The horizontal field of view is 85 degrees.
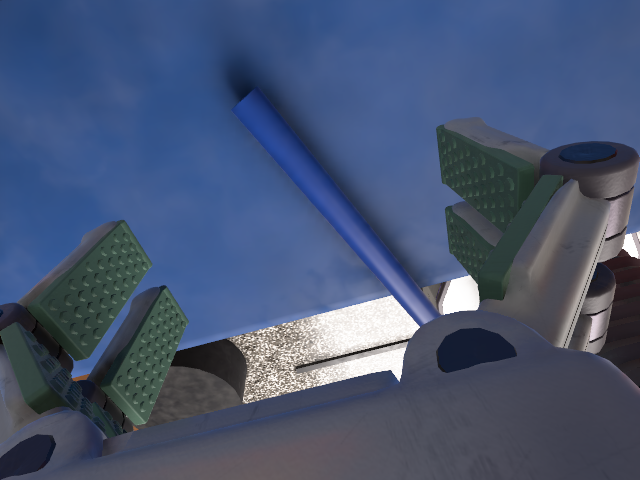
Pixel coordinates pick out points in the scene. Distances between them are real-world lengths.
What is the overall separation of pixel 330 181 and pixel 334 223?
0.022m

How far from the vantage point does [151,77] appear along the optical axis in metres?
0.152

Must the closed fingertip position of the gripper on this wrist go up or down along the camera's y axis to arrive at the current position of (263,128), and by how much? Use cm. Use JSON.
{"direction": "up", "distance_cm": 4.7}

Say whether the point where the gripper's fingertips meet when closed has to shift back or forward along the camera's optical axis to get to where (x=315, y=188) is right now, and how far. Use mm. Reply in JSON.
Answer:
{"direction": "forward", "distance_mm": 37}

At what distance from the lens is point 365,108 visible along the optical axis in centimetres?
16.5

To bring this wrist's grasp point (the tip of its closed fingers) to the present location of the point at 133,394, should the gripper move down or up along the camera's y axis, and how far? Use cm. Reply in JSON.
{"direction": "down", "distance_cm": 4.8}

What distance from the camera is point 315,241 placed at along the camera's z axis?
19.9cm

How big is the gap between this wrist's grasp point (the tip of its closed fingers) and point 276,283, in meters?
0.089

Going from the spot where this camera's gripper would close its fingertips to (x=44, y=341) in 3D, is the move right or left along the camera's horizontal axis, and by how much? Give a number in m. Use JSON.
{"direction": "left", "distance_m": 0.059}

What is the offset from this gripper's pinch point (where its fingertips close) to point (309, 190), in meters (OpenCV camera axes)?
(0.004, -0.023, 0.038)

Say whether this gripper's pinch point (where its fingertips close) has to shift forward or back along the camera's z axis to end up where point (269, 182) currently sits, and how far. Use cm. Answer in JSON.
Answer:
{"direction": "forward", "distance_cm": 5.1}

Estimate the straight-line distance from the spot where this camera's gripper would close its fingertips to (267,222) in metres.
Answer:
0.066

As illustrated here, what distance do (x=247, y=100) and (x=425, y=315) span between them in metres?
0.156

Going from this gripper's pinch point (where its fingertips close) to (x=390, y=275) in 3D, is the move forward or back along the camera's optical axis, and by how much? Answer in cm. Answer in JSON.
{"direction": "forward", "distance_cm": 6.6}

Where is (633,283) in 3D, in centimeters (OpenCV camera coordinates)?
(64.3, 8.9, 71.3)

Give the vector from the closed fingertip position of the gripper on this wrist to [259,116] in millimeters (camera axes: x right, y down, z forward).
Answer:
(-17, -52, 20)

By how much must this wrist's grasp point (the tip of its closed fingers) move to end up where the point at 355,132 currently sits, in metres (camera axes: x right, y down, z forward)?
(0.026, -0.052, 0.041)

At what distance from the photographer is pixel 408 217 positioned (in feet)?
0.641

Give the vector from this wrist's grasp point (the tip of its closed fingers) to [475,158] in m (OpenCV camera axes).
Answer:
(0.050, -0.020, -0.037)
